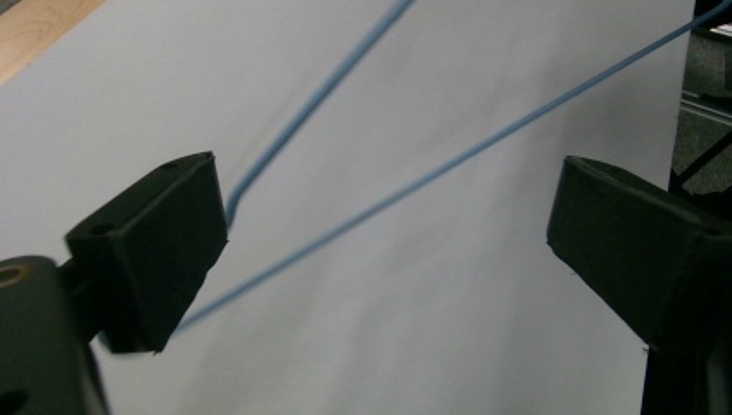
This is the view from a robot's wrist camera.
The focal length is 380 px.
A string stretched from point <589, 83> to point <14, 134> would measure 46cm.
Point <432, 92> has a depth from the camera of 31cm.
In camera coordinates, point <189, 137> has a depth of 28cm.
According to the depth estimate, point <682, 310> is 6cm from the camera.
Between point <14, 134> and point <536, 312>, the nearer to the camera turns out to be point <536, 312>.
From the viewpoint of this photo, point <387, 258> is 25cm away.
